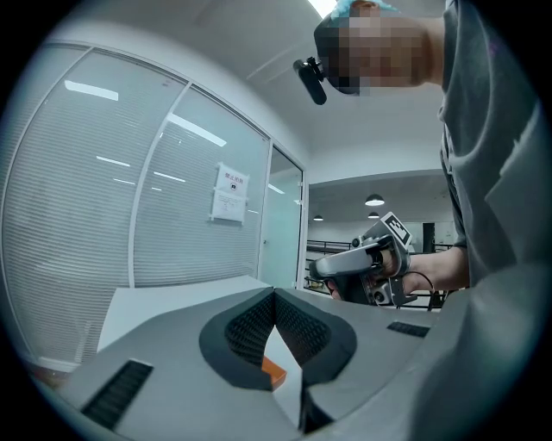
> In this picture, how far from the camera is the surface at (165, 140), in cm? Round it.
About 64 cm from the camera.
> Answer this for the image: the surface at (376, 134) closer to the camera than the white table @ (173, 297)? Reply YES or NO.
NO
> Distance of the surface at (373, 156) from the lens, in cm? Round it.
About 162 cm from the camera.
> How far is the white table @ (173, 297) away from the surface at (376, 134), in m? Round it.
Straight line: 3.07 m.
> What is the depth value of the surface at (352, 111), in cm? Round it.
Approximately 175 cm.
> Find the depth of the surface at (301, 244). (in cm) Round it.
207 cm.
